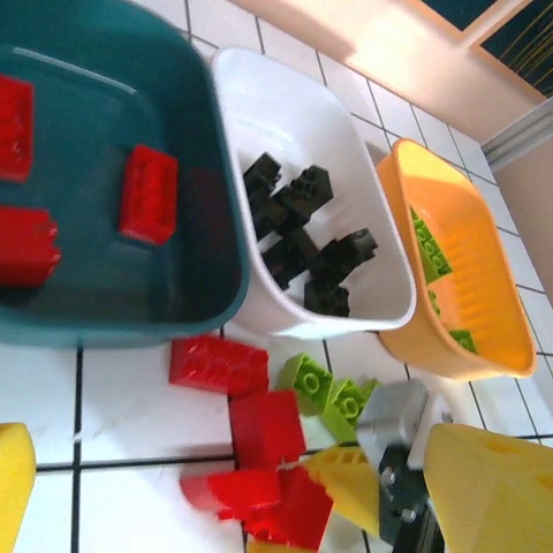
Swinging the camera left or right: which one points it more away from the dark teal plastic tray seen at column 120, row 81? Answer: right
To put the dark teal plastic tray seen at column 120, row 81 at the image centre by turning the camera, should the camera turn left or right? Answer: left
